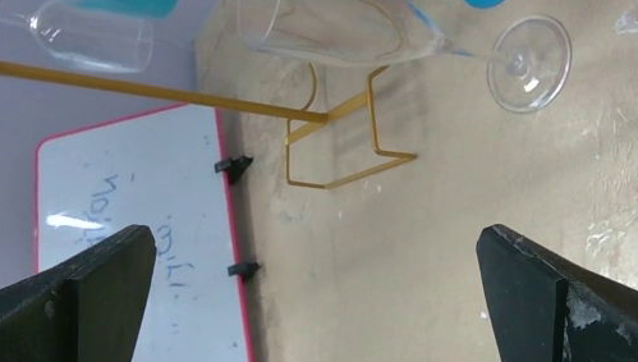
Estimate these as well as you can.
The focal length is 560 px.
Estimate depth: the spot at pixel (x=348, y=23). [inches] 11.3 inches, roughly.
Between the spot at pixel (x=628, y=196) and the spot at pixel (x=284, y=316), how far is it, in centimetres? About 45.2 centimetres, straight-line.
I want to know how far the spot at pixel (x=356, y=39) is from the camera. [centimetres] Roughly 29.4 centimetres.
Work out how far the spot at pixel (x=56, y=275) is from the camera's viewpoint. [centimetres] Looks like 10.5 centimetres.
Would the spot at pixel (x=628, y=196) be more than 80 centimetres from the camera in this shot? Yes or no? no
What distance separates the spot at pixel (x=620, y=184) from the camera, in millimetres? Looks like 328 millimetres.
